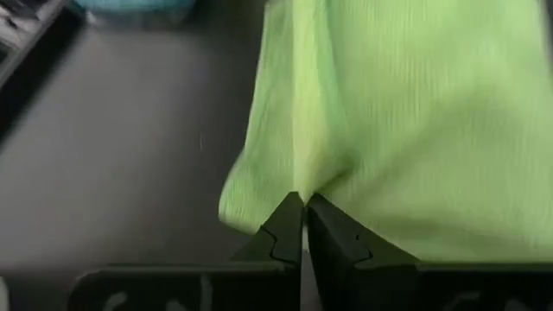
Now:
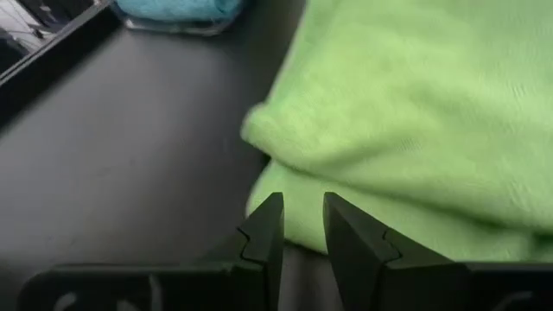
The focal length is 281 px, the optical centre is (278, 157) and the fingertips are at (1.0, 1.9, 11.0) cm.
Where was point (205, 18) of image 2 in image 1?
[163, 6]
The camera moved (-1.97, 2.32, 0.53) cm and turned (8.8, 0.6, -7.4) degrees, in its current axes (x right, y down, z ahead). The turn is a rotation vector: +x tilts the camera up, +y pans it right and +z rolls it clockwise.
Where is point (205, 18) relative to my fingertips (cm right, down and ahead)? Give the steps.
Same point in image 1: (163, 6)
Lens distortion: small
Corrected for the turn = (163, 6) rotated by (-8.8, -0.6, 7.4) degrees = (184, 45)
Shift in y = 45 - 18 = 27 px
Pixels from centre = 45 - 157 = -112 px
Depth = (focal length * move down - pixels from centre * move ahead) / shift = (281 * 2.32 - (-112) * 0.53) / 27 = (651.92 - (-59.36)) / 27 = 711.28 / 27 = 26.3 cm
Right of the camera ~ -7.0 cm
Down from the camera ~ -13.2 cm
From the fingertips = (right, down, depth) - fingertips = (-7.0, -13.2, 26.3) - (1.0, 1.9, 11.0) = (-8.0, -15.1, 15.3) cm
If I closed now, would that point be between the fingertips? no
